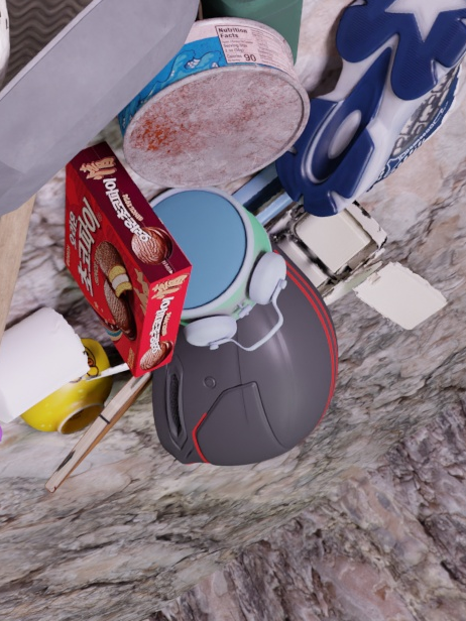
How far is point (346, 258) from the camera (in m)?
0.95
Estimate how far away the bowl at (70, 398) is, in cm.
100.4
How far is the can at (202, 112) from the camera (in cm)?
64.0
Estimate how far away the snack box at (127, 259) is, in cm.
76.3
